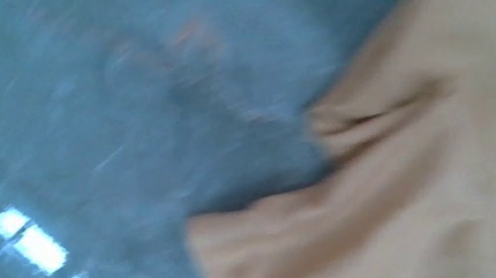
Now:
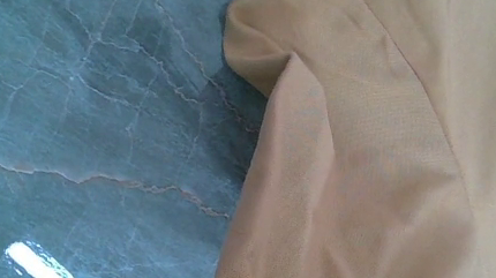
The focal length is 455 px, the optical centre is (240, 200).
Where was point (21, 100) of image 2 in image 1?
out of view
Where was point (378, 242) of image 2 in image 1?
out of view
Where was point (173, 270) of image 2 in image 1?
out of view
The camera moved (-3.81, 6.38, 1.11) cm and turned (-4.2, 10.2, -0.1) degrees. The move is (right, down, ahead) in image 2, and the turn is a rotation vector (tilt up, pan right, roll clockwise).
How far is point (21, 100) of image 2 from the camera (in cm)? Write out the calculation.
In image 1: out of view, so can't triangulate
Estimated depth ≈ 14.6 cm
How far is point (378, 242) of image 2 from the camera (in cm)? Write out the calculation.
In image 1: out of view, so can't triangulate
Estimated depth ≈ 18.3 cm
